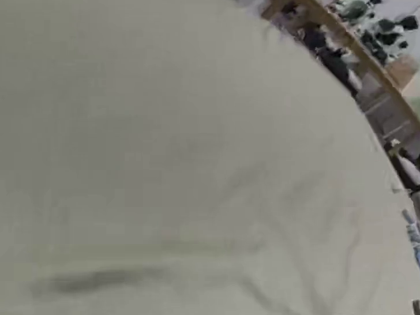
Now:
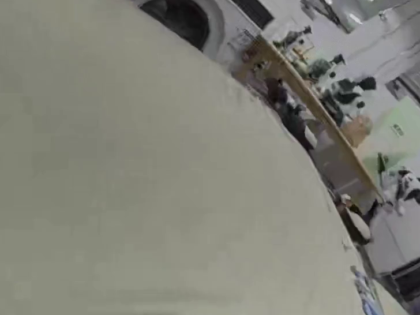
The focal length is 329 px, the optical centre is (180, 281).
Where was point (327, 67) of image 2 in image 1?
[365, 8]
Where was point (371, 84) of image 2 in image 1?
[412, 24]
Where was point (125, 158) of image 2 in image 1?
[102, 93]
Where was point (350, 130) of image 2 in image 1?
[395, 70]
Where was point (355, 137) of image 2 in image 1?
[401, 77]
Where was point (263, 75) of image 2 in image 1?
[300, 20]
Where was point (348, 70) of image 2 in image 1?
[386, 9]
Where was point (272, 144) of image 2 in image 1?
[305, 79]
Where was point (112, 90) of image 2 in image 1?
[94, 26]
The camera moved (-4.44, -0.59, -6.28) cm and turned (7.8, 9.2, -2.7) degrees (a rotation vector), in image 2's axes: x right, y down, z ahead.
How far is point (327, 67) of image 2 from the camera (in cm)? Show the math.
Match in image 1: (365, 8)
Lens distortion: too large to triangulate
Depth ~ 427.1 cm
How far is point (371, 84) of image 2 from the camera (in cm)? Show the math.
Match in image 1: (412, 24)
Lens distortion: too large to triangulate
Depth ~ 339.9 cm
